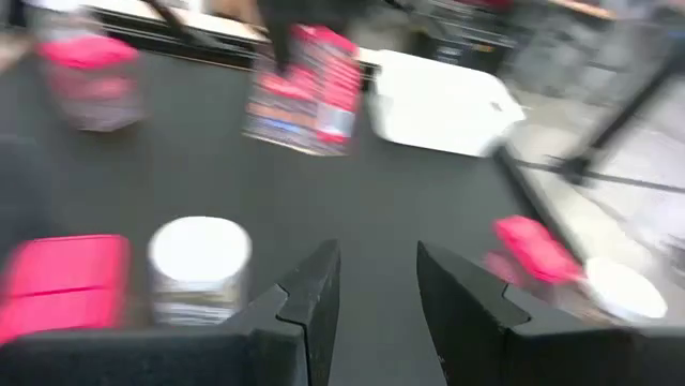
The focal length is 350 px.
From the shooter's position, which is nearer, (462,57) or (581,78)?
(462,57)

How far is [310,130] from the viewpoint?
0.825 feet

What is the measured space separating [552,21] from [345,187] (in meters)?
4.136

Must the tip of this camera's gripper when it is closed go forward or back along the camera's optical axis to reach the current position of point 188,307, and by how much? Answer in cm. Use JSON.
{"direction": "forward", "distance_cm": 9.7}

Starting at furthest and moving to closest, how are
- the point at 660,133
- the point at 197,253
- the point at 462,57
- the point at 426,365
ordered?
the point at 660,133 > the point at 462,57 > the point at 426,365 > the point at 197,253

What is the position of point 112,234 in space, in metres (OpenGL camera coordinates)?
(-0.204, -0.036, -0.305)

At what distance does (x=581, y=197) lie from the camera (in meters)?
2.227

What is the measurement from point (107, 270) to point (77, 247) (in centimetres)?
2.5

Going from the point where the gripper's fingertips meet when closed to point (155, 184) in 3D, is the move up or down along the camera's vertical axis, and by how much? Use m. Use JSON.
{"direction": "up", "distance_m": 0.028}

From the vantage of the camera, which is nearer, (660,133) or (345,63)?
(345,63)

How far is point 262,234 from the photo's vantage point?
13.66 inches

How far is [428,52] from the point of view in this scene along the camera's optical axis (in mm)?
2159

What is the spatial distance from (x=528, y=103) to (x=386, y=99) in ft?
10.533

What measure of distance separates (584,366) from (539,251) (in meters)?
0.308

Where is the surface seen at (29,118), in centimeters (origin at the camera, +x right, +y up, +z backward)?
(-34.1, 8.2, -37.5)

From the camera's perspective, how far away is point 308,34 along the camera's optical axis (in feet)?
0.768

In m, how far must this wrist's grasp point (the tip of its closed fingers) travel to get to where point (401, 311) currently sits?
0.239

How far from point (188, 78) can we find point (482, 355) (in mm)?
547

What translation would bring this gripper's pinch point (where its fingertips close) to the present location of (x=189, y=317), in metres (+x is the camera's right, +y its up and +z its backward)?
(-0.106, -0.059, -0.106)

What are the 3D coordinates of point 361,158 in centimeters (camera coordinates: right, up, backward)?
(2.5, 4.9, -47.7)

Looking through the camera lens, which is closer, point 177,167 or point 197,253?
point 197,253

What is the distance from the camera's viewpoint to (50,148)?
0.354 meters

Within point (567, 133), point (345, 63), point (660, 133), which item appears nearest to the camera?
point (345, 63)

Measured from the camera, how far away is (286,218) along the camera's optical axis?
14.54 inches

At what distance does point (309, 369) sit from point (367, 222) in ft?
1.068

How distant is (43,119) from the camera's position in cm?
37.9

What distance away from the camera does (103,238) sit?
0.701ft
